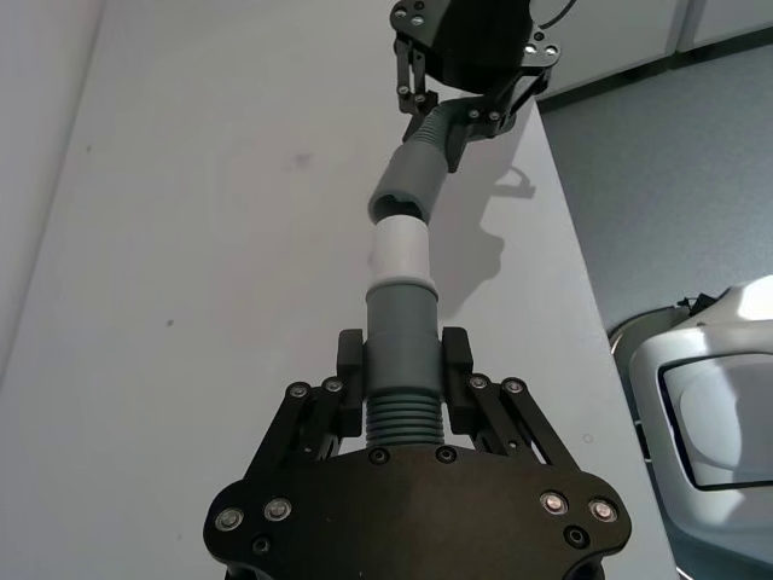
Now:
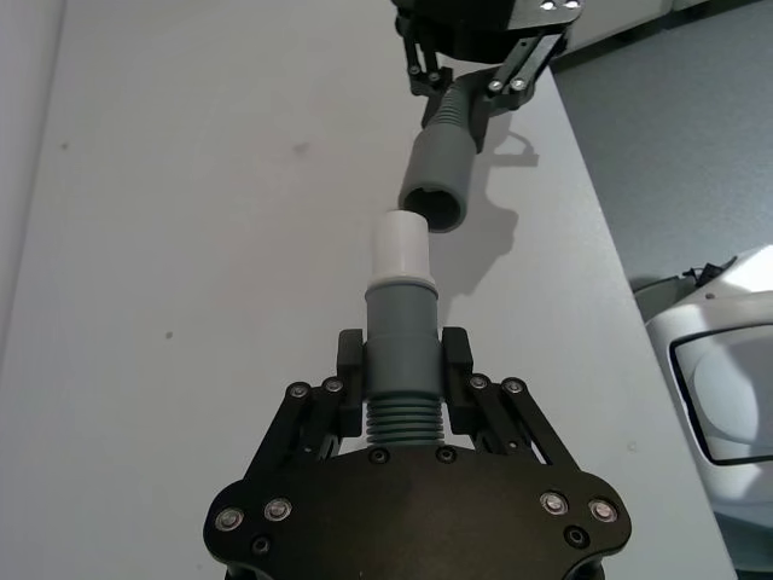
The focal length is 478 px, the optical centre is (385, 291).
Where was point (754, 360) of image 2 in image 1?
[739, 387]
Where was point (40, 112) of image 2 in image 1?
[70, 119]
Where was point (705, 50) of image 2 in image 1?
[708, 90]
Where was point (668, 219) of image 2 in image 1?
[667, 250]
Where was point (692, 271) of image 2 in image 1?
[686, 300]
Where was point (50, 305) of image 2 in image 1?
[63, 290]
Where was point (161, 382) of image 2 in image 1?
[158, 363]
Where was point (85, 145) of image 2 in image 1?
[108, 149]
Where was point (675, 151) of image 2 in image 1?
[676, 185]
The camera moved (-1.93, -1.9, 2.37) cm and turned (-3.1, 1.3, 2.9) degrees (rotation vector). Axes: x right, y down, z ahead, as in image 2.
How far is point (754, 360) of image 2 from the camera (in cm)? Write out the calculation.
Same point in image 1: (739, 387)
Lens distortion: small
Corrected for the turn = (739, 387) rotated by (3.1, -1.3, -2.9) degrees = (723, 342)
Shift in x = 723 - 754 = -31 px
Pixels from centre = 723 - 385 = 338 px
Depth = (focal length * move right - pixels from centre * move ahead) / shift = (478 * (-1.93) - 338 * 2.37) / (-31) = (-922.54 - 801.06) / (-31) = -1723.6 / (-31) = 55.6 cm
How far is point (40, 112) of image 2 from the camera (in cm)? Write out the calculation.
Same point in image 1: (70, 119)
Lens distortion: small
Corrected for the turn = (70, 119) rotated by (3.1, -1.3, -2.9) degrees = (38, 103)
Shift in y = 103 - 112 = -9 px, too small to triangulate
Estimated depth: about 46.2 cm
